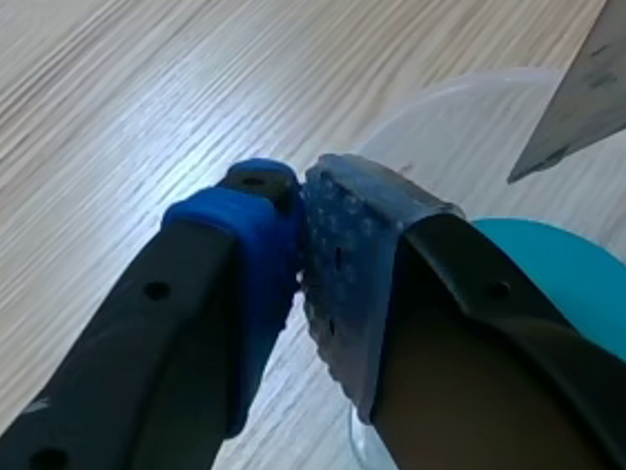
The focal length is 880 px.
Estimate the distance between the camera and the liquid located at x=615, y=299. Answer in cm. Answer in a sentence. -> The camera is 23.0 centimeters from the liquid located at x=615, y=299.
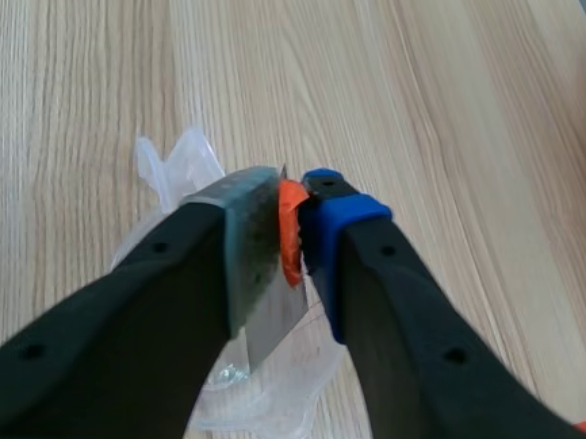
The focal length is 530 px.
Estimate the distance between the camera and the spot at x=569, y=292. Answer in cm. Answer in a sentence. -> The camera is 35.2 centimeters from the spot at x=569, y=292.
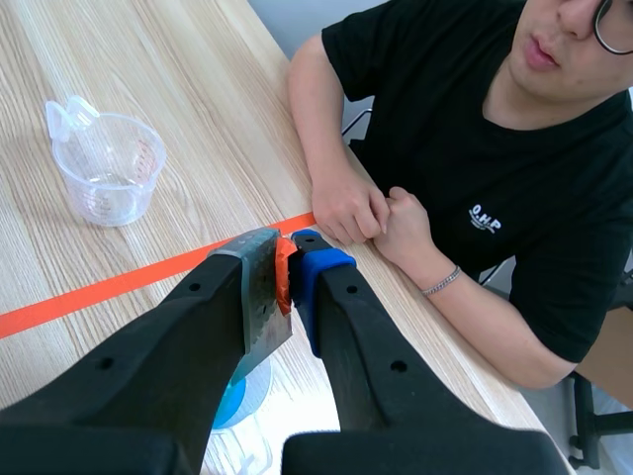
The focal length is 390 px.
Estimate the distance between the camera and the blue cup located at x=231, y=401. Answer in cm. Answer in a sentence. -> The camera is 35.2 centimeters from the blue cup located at x=231, y=401.
